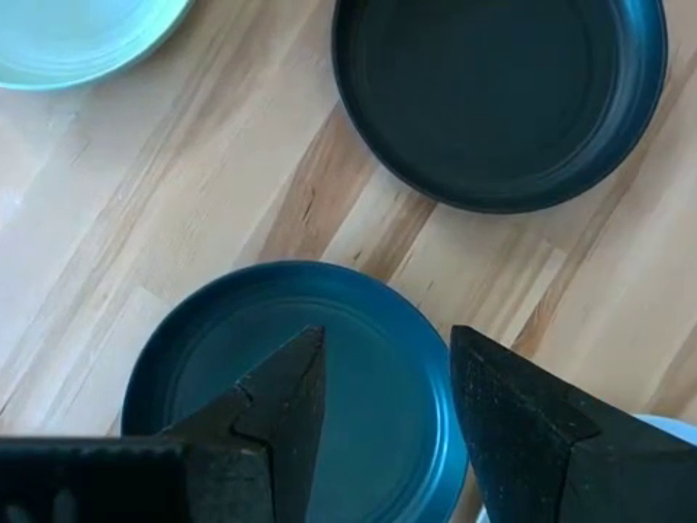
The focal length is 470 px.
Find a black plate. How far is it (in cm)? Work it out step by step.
Location: (501, 89)
Edges: (346, 106), (655, 106)
Apparent span = 655 − 346 = 309 px
Real span ≈ 18.3 cm
Distance from the camera = focal length × real span ÷ apparent span = 470 × 18.3 ÷ 309 = 27.8 cm
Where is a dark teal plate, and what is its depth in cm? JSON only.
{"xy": [392, 465], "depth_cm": 28.5}
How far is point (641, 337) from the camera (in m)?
0.300
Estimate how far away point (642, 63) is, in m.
0.282
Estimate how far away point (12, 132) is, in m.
0.294
